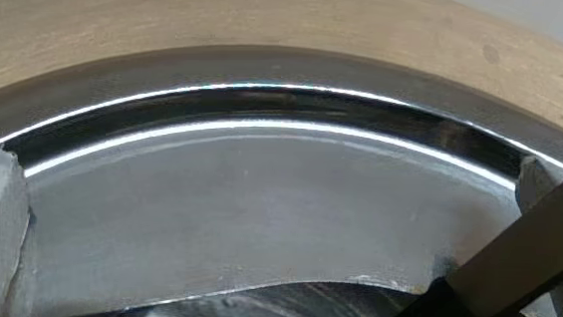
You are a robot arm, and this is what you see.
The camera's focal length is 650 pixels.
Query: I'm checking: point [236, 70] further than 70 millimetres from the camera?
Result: Yes.
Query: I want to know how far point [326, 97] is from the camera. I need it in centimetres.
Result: 13.0 centimetres.
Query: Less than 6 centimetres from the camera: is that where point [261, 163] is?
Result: No.
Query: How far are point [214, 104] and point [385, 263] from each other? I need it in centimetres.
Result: 4.5 centimetres.
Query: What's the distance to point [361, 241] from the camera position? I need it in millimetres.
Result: 126 millimetres.
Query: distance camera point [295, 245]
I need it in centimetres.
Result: 12.3 centimetres.
